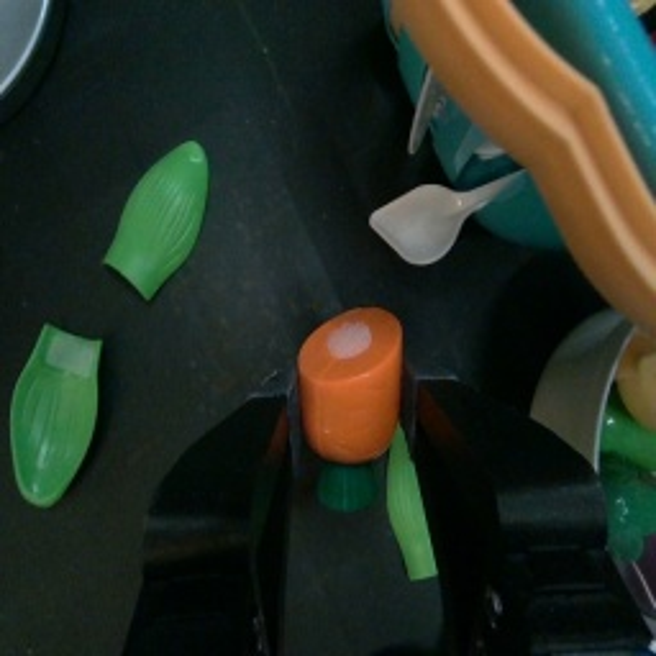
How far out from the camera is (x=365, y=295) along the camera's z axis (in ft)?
0.578

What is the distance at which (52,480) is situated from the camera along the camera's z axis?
156 millimetres

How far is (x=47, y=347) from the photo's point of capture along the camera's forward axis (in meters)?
0.158

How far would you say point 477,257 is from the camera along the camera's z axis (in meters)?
0.182

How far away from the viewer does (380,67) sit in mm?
185

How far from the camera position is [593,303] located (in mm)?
185

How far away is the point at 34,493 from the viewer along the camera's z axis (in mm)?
155

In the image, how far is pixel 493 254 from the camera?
183 mm

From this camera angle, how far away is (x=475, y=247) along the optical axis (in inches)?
7.18
